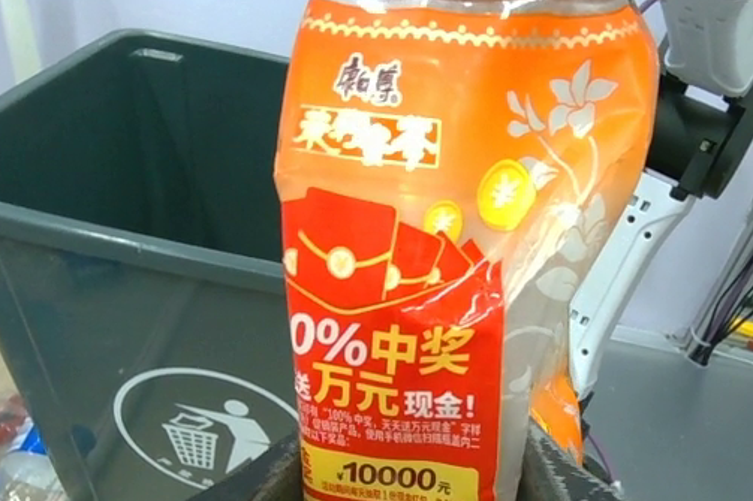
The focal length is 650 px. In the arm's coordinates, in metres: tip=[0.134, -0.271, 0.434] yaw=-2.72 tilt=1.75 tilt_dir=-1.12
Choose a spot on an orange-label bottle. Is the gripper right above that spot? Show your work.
Orange-label bottle: pixel (464, 136)
Spot straight below the gripper: (420, 425)
Error right in the picture ≈ -0.005 m (as if seen from straight overhead; perspective puts the point's pixel right of the landing spot)
Error up in the picture ≈ -0.015 m (as if seen from straight overhead; perspective puts the point's pixel above the landing spot)
Picture right, in the arm's axes = (cos(yaw), sin(yaw)) = (cos(-2.72), sin(-2.72)) = (-0.912, -0.409)
Picture up, in the arm's axes = (-sin(yaw), cos(yaw)) = (0.409, -0.912)
Move = error right × picture right + error up × picture up = -0.005 × (-0.912, -0.409) + (-0.015) × (0.409, -0.912) = (-0.002, 0.016) m
New position = tip + move = (0.134, -0.271) + (-0.002, 0.016) = (0.132, -0.255) m
Length of the move = √((-0.002)² + 0.016²) = 0.016 m
Lined up (within 0.02 m)? 0.016 < 0.02, so yes
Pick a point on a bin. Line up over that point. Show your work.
Bin: pixel (93, 184)
Spot straight below the gripper: (420, 425)
Error right in the picture ≈ -0.234 m
Error up in the picture ≈ 0.331 m
Picture right, in the arm's axes = (cos(yaw), sin(yaw)) = (cos(-2.72), sin(-2.72)) = (-0.912, -0.409)
Picture up, in the arm's axes = (-sin(yaw), cos(yaw)) = (0.409, -0.912)
Move = error right × picture right + error up × picture up = -0.234 × (-0.912, -0.409) + 0.331 × (0.409, -0.912) = (0.349, -0.206) m
New position = tip + move = (0.134, -0.271) + (0.349, -0.206) = (0.483, -0.477) m
Length of the move = √(0.349² + (-0.206)²) = 0.405 m
Lined up before the move (within 0.02 m)? 0.405 ≥ 0.02, so no
